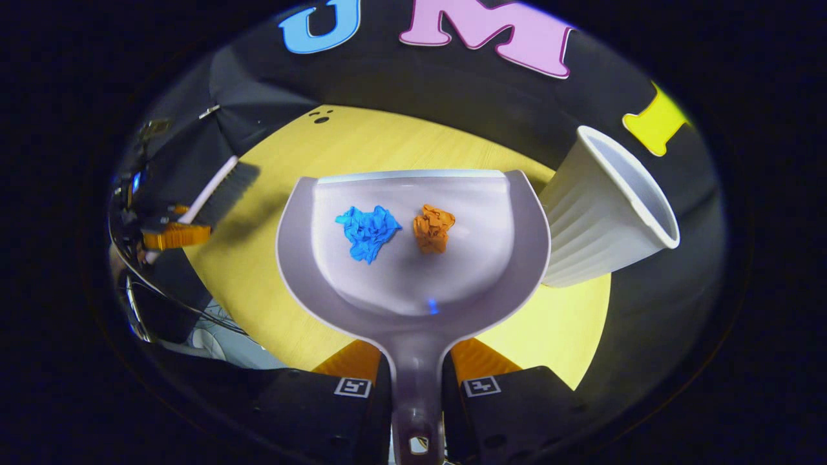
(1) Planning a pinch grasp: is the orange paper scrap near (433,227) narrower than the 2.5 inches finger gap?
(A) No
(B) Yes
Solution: B
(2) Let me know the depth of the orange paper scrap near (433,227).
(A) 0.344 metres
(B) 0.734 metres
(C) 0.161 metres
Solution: C
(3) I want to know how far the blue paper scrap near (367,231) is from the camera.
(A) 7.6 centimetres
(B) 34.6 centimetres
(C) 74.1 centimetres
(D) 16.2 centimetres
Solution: D
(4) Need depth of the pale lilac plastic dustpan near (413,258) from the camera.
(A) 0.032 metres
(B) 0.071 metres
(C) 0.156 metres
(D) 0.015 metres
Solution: C
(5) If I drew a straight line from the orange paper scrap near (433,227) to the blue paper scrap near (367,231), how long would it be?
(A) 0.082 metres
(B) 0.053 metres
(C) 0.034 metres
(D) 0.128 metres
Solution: B
